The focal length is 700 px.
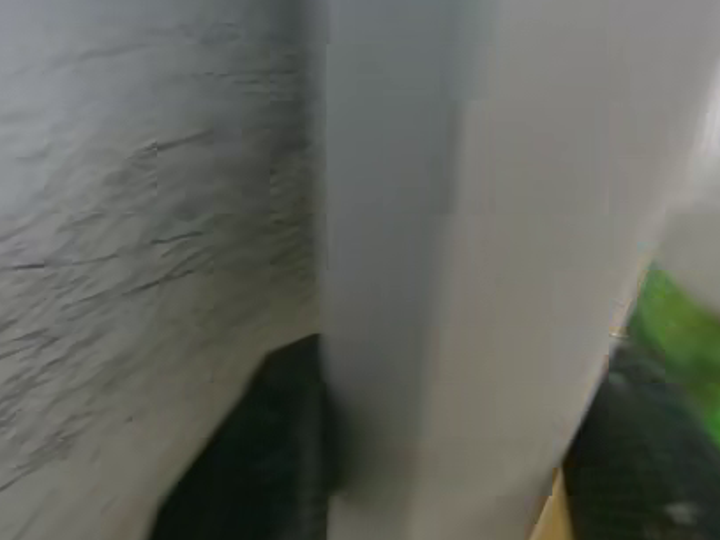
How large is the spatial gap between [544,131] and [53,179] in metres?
0.046

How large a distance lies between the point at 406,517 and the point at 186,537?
30 mm

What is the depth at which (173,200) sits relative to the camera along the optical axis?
0.079 m

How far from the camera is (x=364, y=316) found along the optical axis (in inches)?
2.56

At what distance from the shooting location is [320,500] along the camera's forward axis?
0.213ft

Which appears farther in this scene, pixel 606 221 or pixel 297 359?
pixel 297 359

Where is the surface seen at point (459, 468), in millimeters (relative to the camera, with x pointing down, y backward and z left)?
(22, -74, -11)

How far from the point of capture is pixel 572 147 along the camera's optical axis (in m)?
0.053

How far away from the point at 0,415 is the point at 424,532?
5.0 centimetres

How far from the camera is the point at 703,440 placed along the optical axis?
65 millimetres

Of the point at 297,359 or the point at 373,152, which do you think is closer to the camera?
the point at 373,152

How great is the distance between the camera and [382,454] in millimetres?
75

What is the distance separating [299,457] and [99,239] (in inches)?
1.27

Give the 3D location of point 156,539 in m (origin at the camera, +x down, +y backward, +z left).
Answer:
(0.024, -0.062, 0.019)

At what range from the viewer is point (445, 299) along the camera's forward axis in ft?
0.199

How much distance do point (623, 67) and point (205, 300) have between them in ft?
0.189

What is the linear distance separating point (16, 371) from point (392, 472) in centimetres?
4.2

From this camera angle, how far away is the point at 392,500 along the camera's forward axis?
80mm

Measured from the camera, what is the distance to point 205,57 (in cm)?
7.2

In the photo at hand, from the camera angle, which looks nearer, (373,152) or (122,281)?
(373,152)

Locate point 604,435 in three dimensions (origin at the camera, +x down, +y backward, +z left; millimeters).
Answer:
(17, -69, -25)
